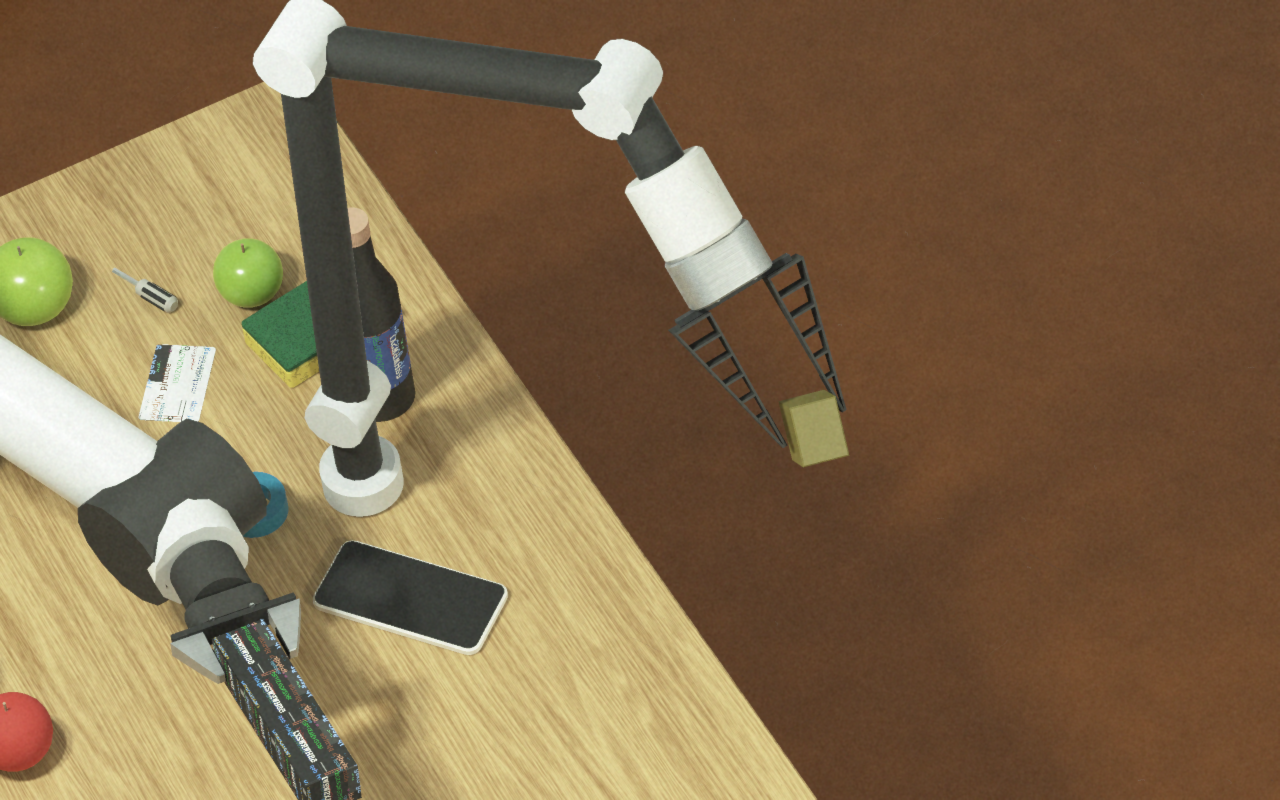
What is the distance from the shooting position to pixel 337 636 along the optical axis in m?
3.798

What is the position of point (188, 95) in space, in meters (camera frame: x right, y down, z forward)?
(-0.526, -0.355, 5.263)

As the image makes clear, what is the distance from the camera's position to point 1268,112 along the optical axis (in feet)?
16.833

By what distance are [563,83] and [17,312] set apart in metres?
0.732

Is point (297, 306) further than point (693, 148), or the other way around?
point (297, 306)

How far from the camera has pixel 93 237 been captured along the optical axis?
4.102 m

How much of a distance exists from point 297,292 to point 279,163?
7.35 inches

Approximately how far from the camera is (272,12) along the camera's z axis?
5339mm

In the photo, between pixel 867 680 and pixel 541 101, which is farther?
pixel 867 680

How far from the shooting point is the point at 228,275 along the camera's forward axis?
157.38 inches

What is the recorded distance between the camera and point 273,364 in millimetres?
3974

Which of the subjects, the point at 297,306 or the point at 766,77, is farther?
the point at 766,77

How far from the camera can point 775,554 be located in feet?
15.687

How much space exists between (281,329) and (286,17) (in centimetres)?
57.8

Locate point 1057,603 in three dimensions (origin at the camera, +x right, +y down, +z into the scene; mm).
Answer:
(436, 212, 4716)

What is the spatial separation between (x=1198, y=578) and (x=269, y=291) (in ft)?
3.915

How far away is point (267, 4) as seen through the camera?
5.348m
